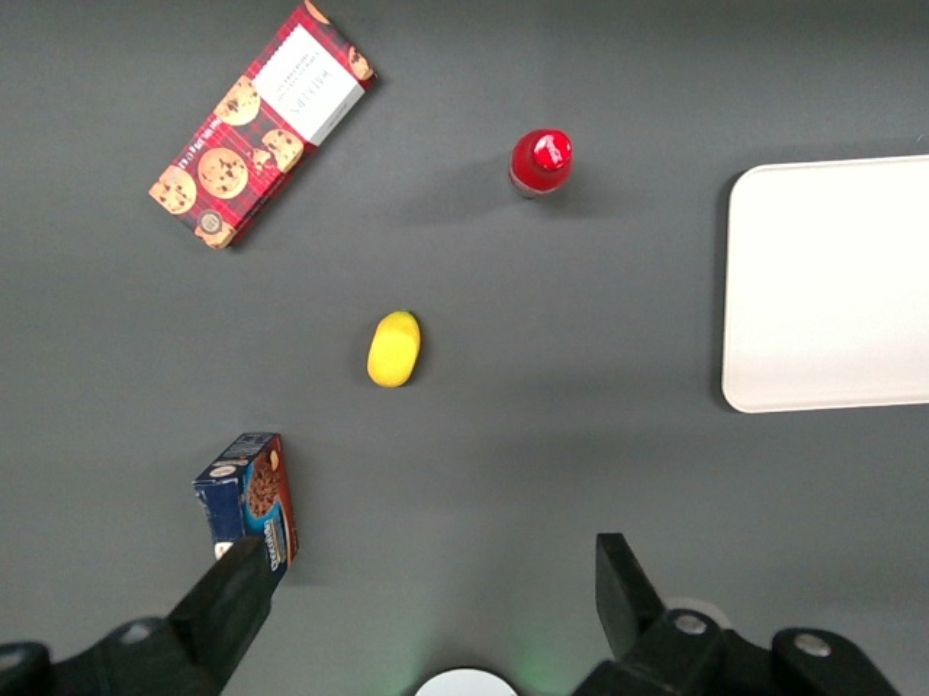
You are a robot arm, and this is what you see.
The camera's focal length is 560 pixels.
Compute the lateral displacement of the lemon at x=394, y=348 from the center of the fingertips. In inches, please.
2.4in to the left

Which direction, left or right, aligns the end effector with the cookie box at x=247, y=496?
left

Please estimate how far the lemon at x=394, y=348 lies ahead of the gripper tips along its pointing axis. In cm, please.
approx. 41.6cm

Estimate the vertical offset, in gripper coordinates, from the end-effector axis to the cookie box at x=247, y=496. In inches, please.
5.9in down

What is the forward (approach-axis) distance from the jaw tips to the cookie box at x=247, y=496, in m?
approx. 0.368m

